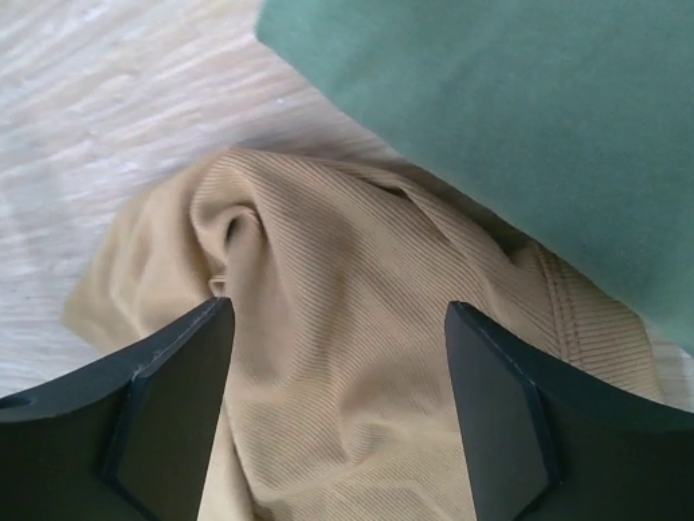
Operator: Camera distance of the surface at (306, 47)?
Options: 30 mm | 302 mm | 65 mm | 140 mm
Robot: 140 mm
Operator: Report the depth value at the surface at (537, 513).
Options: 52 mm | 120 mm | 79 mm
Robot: 79 mm
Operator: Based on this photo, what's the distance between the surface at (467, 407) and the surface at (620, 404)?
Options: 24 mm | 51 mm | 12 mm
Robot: 51 mm
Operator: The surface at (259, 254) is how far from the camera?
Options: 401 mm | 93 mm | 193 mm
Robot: 193 mm
